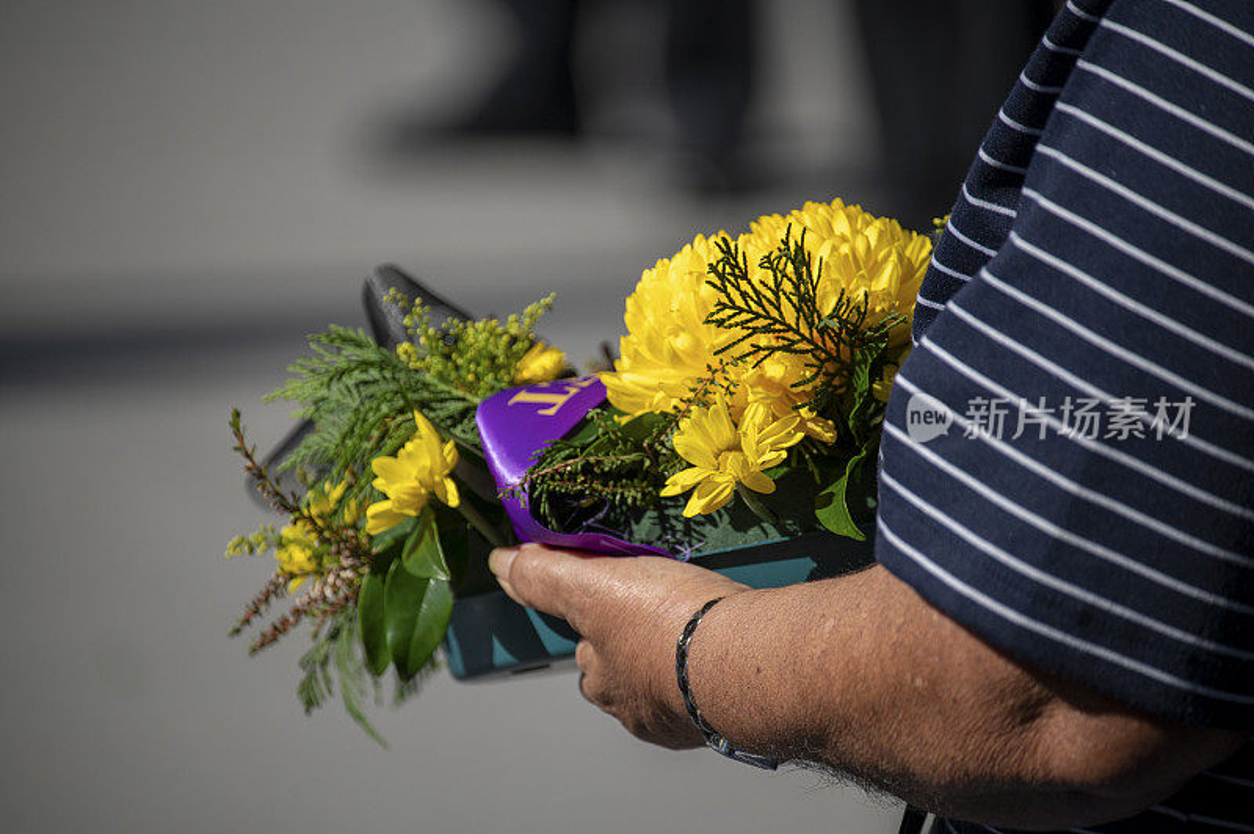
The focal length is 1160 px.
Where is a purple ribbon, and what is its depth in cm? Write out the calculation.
Pixel: (524, 442)
Endpoints: (516, 389), (582, 549)
Apparent span = sqrt((582 - 516)^2 + (549 - 389)^2) = 173 px
Physical span ≈ 8.6 cm
Depth = focal length * physical span / apparent span = 1160 * 8.6 / 173 = 57.7 cm
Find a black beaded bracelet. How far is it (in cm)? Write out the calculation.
Pixel: (692, 704)
Endpoints: (684, 626), (737, 761)
Apparent span = sqrt((737 - 684)^2 + (761 - 626)^2) = 145 px
Physical span ≈ 6.3 cm
Depth = focal length * physical span / apparent span = 1160 * 6.3 / 145 = 50.4 cm
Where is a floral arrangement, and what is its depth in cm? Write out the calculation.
Pixel: (613, 474)
Endpoints: (228, 554), (914, 295)
Apparent span = sqrt((914 - 228)^2 + (554 - 295)^2) = 733 px
Physical span ≈ 35.1 cm
Depth = focal length * physical span / apparent span = 1160 * 35.1 / 733 = 55.5 cm
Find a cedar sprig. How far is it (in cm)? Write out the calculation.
Pixel: (797, 322)
Endpoints: (715, 245), (866, 377)
Apparent span = sqrt((866 - 715)^2 + (377 - 245)^2) = 201 px
Physical span ≈ 8.7 cm
Depth = focal length * physical span / apparent span = 1160 * 8.7 / 201 = 50.2 cm
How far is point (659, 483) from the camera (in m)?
0.561
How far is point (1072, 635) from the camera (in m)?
0.359
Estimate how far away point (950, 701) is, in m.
0.385
